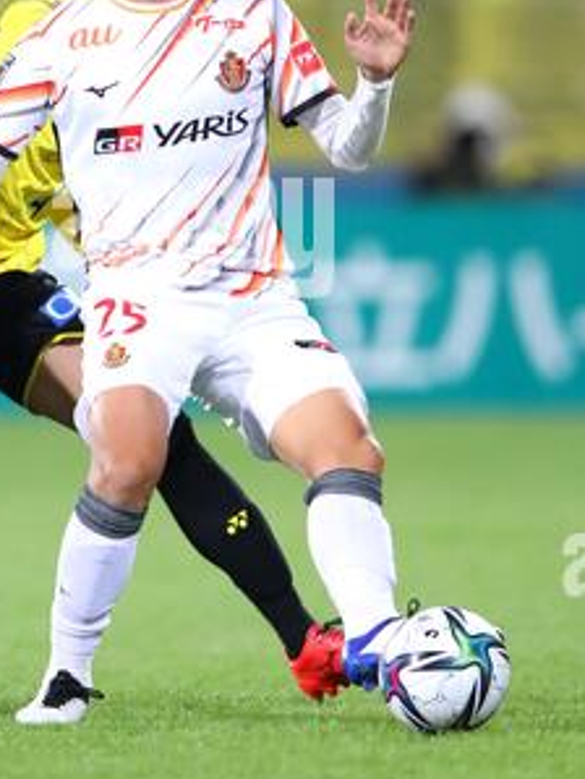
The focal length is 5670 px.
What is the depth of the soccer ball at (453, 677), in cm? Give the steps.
Endpoints: (380, 669), (511, 669)
Actual size ≈ 26.3 cm
Apparent size = 511 − 380 = 131 px
Distance from the camera = focal length × actual size / apparent size = 5670 × 26.3 / 131 = 1138.3 cm
